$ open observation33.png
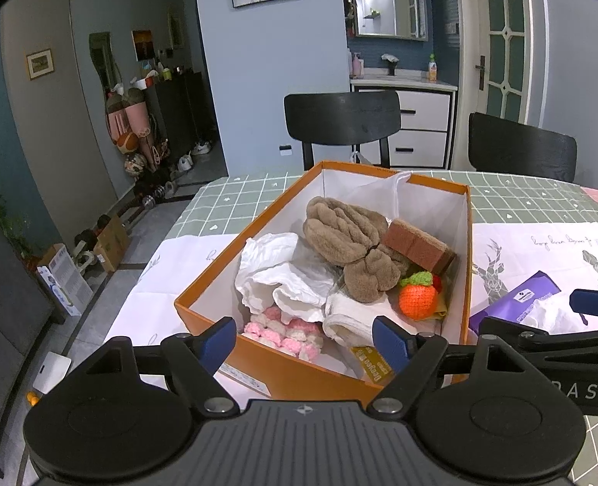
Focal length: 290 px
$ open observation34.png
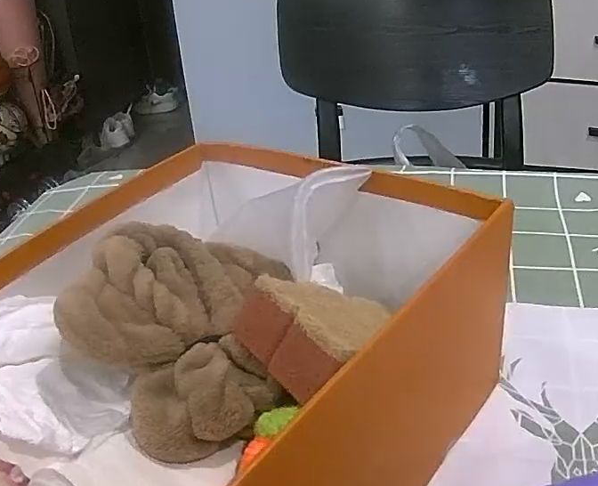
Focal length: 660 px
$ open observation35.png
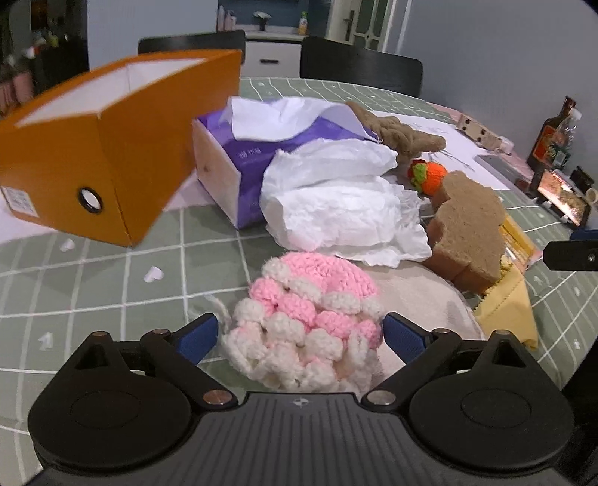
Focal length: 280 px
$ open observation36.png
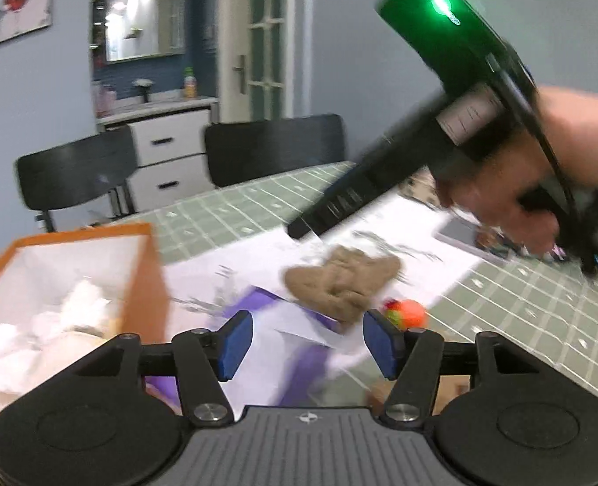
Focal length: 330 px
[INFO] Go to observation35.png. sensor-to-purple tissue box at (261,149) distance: 18.0 centimetres
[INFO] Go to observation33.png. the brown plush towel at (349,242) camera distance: 28.0 centimetres
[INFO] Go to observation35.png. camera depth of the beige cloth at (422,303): 19.0 centimetres
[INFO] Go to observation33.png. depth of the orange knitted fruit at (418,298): 25.8 centimetres
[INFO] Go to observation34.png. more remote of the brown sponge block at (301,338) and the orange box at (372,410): the brown sponge block
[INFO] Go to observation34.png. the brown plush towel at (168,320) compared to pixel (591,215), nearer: the brown plush towel at (168,320)
